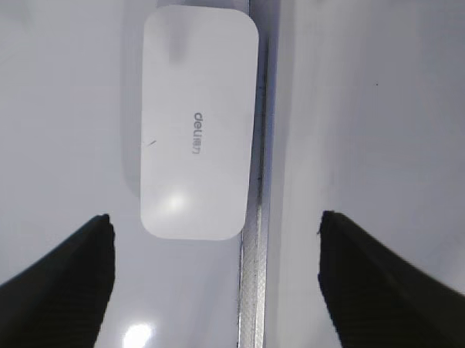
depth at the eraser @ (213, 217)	21.5cm
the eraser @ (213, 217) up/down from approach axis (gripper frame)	down by 4.7cm
